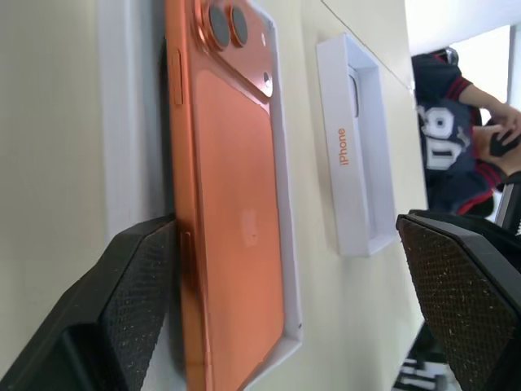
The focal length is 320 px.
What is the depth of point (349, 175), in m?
0.27
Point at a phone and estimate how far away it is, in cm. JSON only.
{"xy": [220, 54], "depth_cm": 11.5}
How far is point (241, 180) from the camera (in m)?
0.12
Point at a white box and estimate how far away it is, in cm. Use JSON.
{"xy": [375, 231], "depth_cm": 34.0}
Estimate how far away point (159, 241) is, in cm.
8.1
